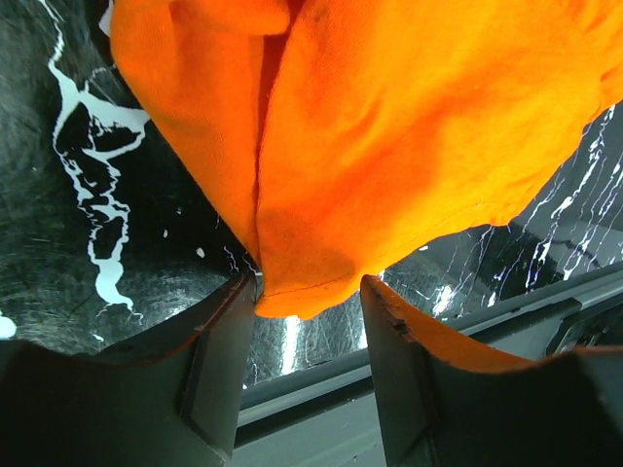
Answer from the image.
Give me the direct distance from point (73, 428) to point (101, 269). Report lengths in centimeters. Roughly is fine. Digits only.
Answer:
9
Please estimate how far point (510, 40) lies from point (63, 197). Report lengths in centimeters. Roughly is fine. Digits only.
Answer:
16
Find the real distance, not the image one, between point (556, 37) and point (374, 130). Report lengths in centimeters. Roughly is fine. Digits only.
Answer:
8
